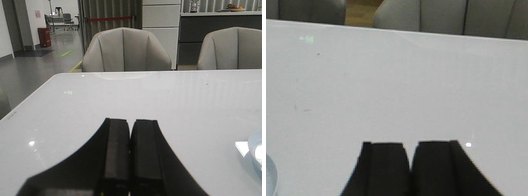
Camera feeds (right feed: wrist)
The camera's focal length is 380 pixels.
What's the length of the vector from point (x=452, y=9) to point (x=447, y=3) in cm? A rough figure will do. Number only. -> 2
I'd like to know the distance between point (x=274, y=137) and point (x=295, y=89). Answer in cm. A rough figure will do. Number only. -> 13
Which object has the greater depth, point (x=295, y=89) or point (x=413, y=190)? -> point (x=295, y=89)
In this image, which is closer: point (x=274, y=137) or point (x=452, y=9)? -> point (x=274, y=137)
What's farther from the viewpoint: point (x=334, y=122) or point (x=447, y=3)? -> point (x=447, y=3)
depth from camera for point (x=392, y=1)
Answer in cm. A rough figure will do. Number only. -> 101
